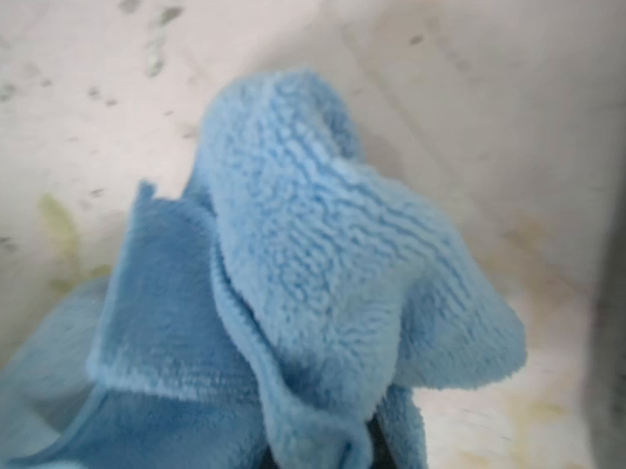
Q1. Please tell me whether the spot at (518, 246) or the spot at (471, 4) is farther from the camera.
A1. spot at (518, 246)

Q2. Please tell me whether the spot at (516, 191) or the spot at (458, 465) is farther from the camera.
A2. spot at (458, 465)

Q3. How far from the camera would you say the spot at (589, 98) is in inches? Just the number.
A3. 3.2

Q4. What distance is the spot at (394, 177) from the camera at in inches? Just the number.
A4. 3.9

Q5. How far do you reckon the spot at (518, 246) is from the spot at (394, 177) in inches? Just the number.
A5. 2.0

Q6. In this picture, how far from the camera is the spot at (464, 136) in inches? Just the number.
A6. 3.6

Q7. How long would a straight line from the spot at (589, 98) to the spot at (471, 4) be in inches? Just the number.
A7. 1.7

